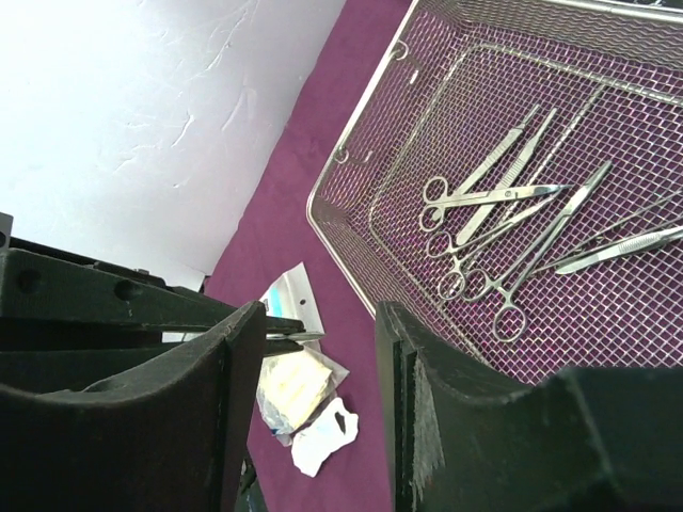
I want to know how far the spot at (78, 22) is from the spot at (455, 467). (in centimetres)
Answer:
67.6 centimeters
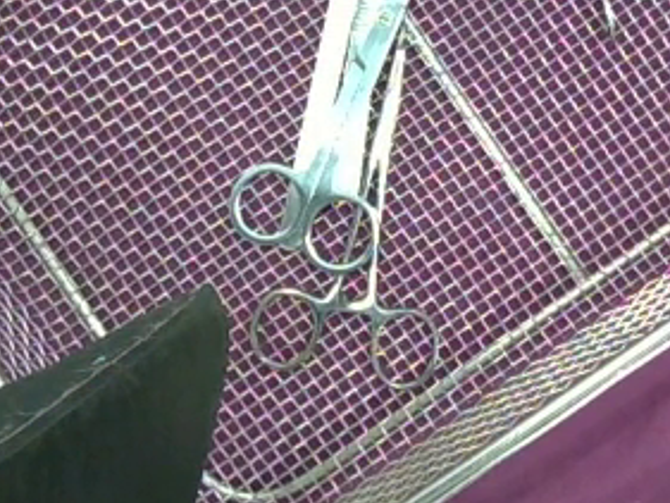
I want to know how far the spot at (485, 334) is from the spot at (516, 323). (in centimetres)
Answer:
1.2 centimeters
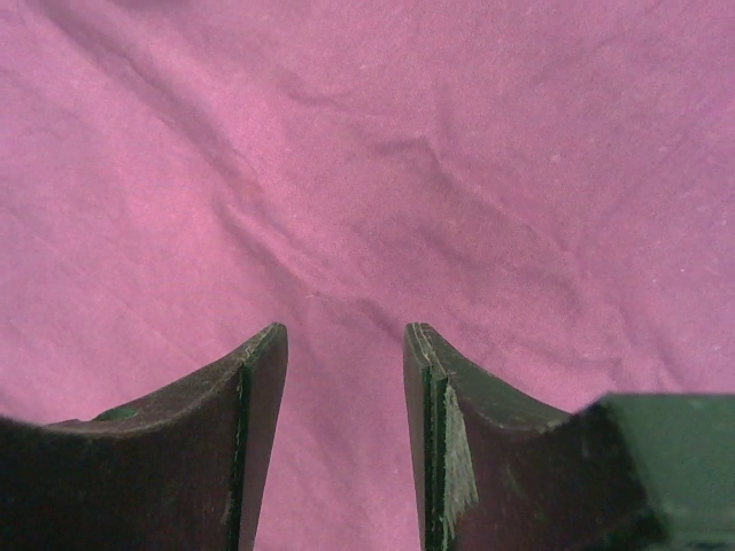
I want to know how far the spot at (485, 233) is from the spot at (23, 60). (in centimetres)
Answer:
25.5 centimeters
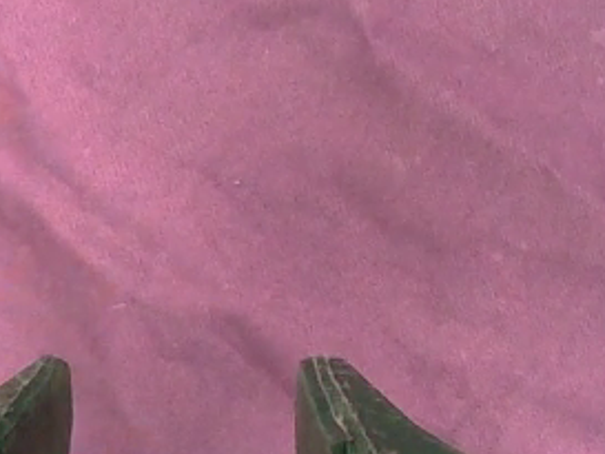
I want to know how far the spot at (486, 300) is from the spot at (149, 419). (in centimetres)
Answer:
9.1 centimeters
